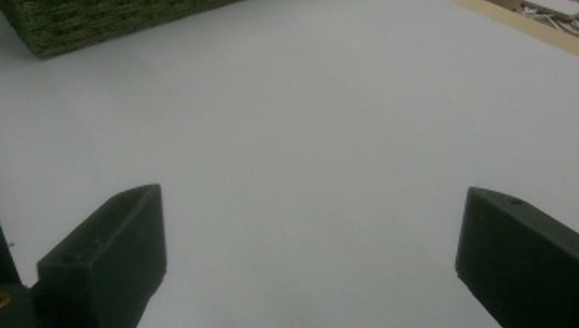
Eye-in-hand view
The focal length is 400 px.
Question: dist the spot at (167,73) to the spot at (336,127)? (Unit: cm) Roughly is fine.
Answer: Approx. 16 centimetres

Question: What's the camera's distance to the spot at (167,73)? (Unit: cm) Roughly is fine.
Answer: Approx. 34 centimetres

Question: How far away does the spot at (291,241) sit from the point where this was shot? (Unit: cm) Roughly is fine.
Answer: Approx. 23 centimetres

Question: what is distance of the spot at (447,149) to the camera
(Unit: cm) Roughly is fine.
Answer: Approx. 30 centimetres

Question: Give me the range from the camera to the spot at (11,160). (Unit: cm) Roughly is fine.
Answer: Approx. 26 centimetres

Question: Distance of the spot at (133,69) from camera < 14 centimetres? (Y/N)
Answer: N

